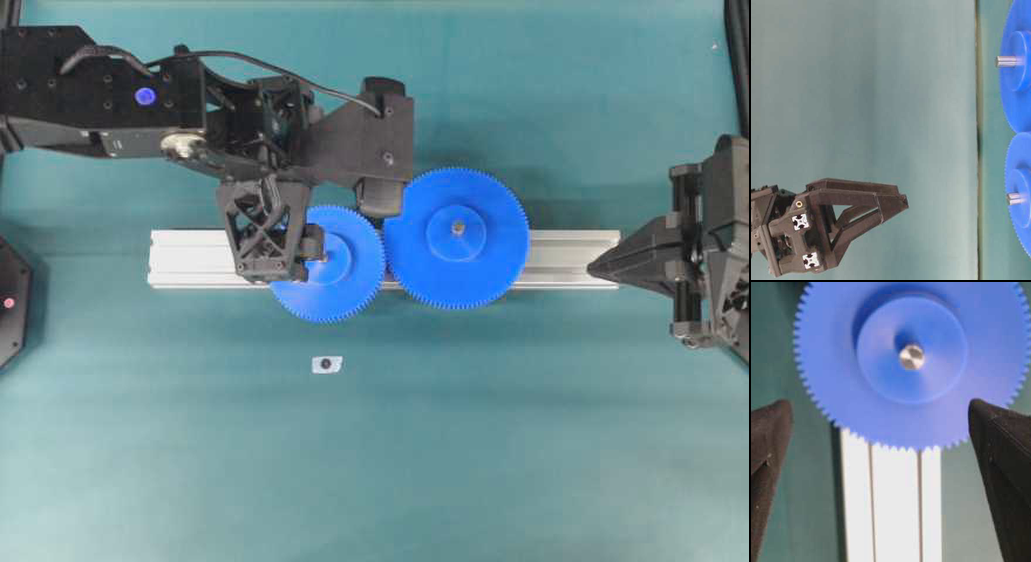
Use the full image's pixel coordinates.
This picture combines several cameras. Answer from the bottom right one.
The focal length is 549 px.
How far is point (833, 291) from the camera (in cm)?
27.8
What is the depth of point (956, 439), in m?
0.30
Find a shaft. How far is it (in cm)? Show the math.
Pixel: (911, 358)
Edge pixels: (912, 343), (912, 369)
Span in the image = 369 - 343 = 26 px
Real span ~ 1.3 cm
Distance = focal length * real span / span in the image = 549 * 1.3 / 26 = 27.5 cm
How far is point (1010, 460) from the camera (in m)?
0.12
